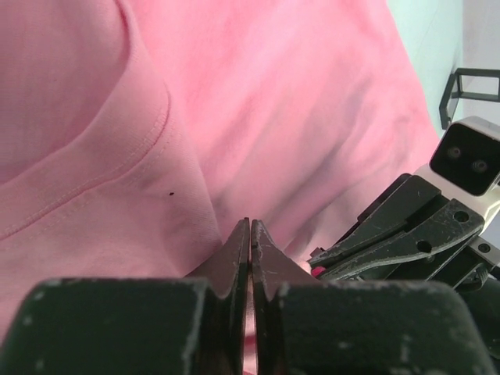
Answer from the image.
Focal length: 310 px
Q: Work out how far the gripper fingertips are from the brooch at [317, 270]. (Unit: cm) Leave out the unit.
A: 4.0
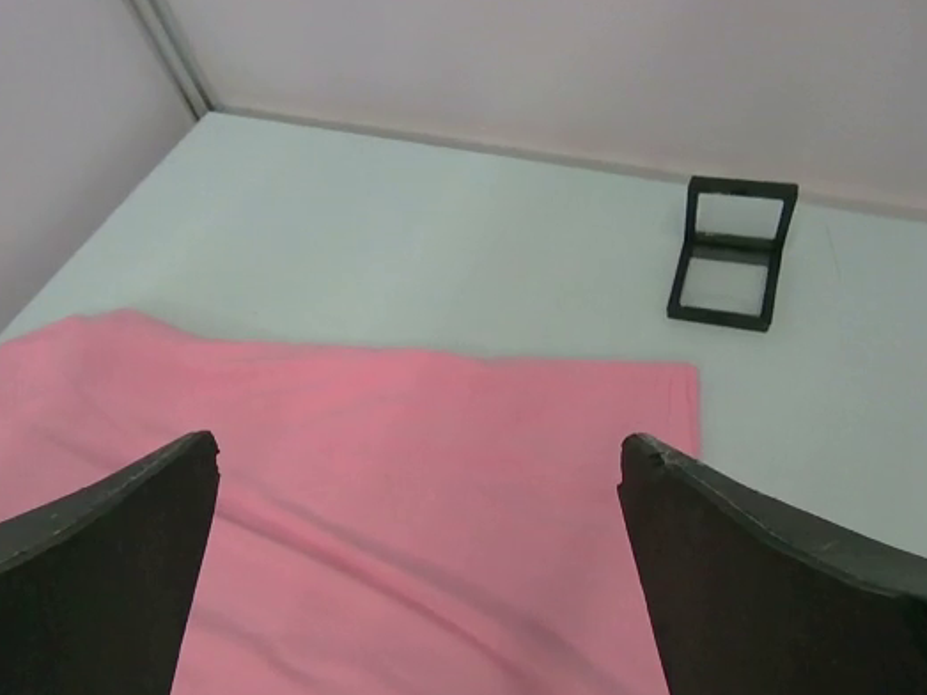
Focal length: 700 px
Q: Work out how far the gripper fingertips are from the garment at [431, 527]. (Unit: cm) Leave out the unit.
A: 31.6
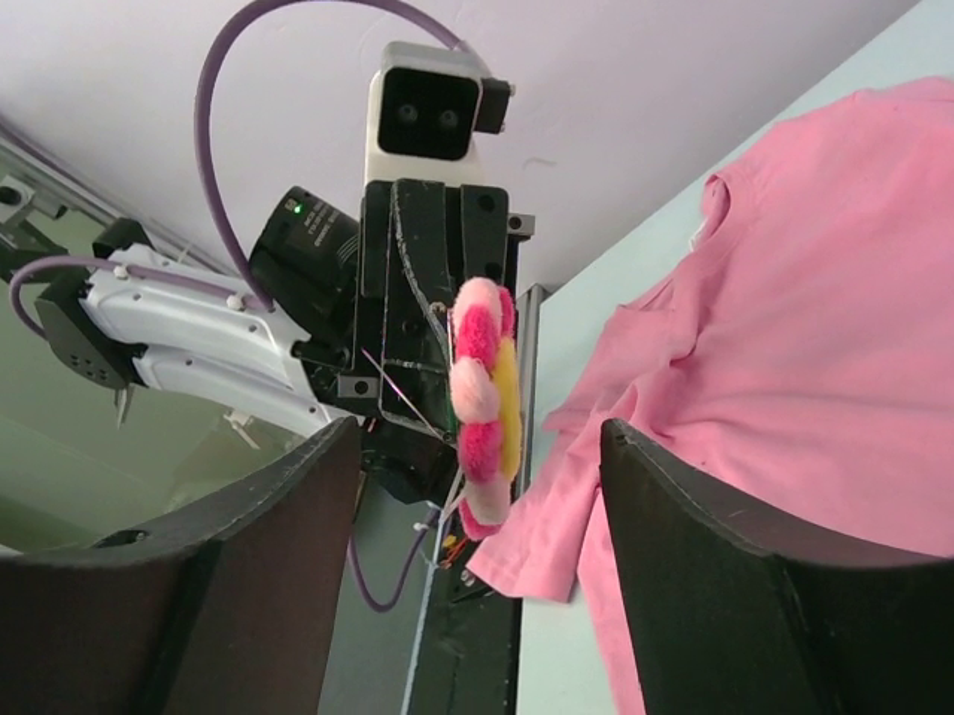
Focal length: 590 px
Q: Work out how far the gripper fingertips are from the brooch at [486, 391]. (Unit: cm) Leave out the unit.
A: 2.0
